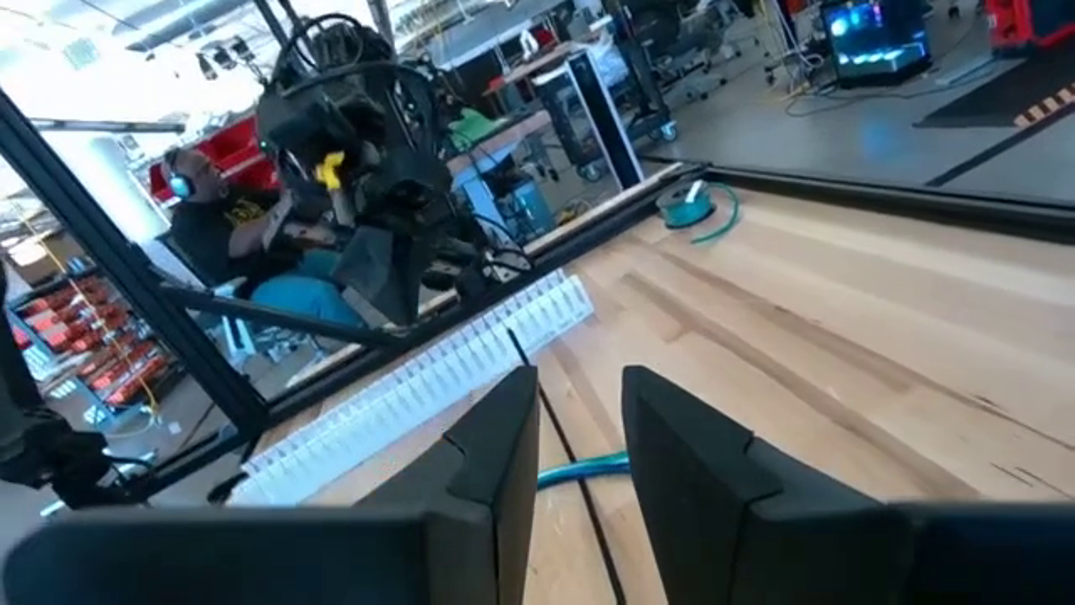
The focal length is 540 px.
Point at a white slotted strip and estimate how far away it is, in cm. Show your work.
Pixel: (457, 367)
Opposite edges: (393, 371), (424, 421)
Size in the image = sqrt((424 - 393)^2 + (421 - 371)^2) = 59 px
True size: about 6.4 cm
Distance from the camera = focal length * true size / size in the image = 540 * 6.4 / 59 = 58.6 cm
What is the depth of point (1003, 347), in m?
0.296
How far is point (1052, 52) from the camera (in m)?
2.375
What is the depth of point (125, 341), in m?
3.448
